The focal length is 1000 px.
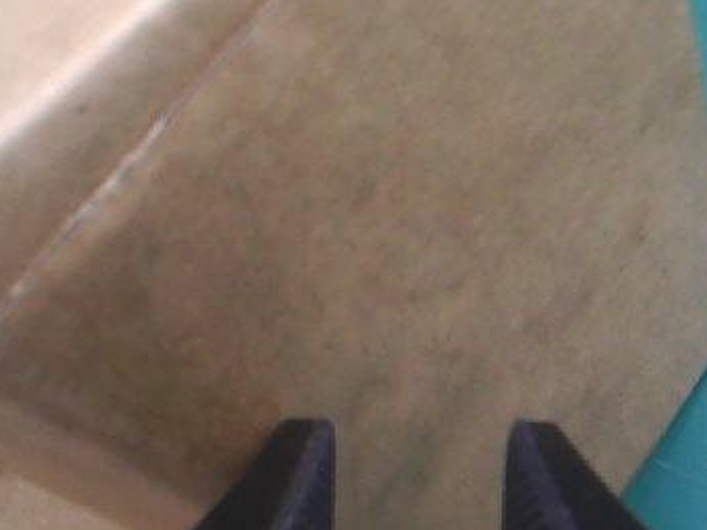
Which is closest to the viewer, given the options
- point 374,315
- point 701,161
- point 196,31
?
point 196,31

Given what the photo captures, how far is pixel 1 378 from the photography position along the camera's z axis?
0.286 feet

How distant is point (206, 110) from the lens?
8.8 cm

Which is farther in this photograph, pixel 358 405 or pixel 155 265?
pixel 358 405

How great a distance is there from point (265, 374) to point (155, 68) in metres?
0.040

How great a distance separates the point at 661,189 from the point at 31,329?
117 mm

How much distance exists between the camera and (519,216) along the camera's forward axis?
13.7 cm

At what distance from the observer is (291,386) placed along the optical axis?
11.5cm

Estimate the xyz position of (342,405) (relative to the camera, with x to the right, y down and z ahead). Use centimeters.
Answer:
(-0.1, 1.7, 12.4)

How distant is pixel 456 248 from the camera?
5.04 inches

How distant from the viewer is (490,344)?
147 millimetres

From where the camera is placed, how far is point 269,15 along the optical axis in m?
0.088

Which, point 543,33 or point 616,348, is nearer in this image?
point 543,33

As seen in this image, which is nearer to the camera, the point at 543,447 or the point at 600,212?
the point at 543,447

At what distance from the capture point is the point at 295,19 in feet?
0.297

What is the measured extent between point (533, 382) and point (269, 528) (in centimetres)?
8.1

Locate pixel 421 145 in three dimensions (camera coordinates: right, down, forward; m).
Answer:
(0.008, -0.014, 0.113)

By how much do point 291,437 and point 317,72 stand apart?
41 mm

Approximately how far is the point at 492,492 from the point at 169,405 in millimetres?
84

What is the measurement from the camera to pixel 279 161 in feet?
0.319

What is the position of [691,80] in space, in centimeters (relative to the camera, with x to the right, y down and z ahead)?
(5.4, -3.0, 15.8)

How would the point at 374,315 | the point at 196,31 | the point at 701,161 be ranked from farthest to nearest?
the point at 701,161
the point at 374,315
the point at 196,31

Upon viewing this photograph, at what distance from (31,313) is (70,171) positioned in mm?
13
